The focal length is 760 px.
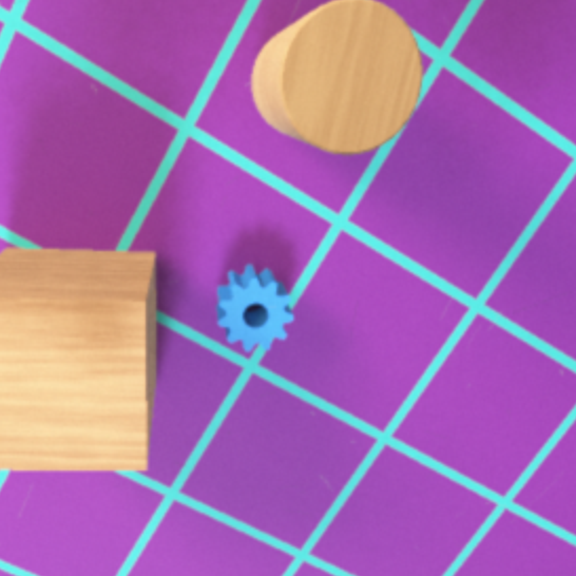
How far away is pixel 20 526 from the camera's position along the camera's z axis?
0.859 ft

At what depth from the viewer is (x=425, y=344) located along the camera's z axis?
26.4 centimetres

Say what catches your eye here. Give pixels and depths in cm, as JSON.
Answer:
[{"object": "cylinder", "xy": [340, 77], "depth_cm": 16.7}, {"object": "gear", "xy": [258, 319], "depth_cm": 24.4}, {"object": "block", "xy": [58, 359], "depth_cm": 18.7}]

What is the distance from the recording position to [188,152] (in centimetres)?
24.0

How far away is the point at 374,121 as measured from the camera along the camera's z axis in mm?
170

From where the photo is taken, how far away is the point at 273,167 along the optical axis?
0.244 m

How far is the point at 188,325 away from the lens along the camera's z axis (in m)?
0.252

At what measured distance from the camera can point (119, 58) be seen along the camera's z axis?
231 millimetres
